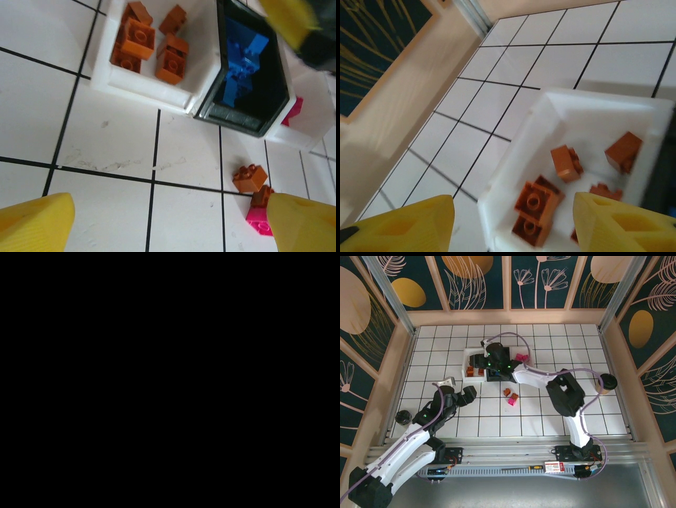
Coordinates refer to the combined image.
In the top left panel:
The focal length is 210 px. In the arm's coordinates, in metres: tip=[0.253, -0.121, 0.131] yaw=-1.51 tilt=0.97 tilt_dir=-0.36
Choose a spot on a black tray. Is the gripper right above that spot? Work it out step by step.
Black tray: at (233, 116)
Where the gripper would land: (100, 207)
Gap right in the image ≈ 0.144 m
Gap up in the image ≈ 0.110 m
Image right, in the arm's axes = (cos(yaw), sin(yaw)) = (cos(-1.51), sin(-1.51)) = (0.061, -0.998)
Image up, in the arm's axes = (-sin(yaw), cos(yaw)) = (0.998, 0.061)
Move = gap right * image right + gap up * image up = 0.144 * (0.061, -0.998) + 0.110 * (0.998, 0.061) = (0.119, -0.137) m
Goal = tip + move = (0.253, -0.121) + (0.119, -0.137) = (0.372, -0.258) m
Distance to move = sqrt(0.119^2 + (-0.137)^2) = 0.181 m
Lined up (within 0.02 m)? 0.181 >= 0.02, so no
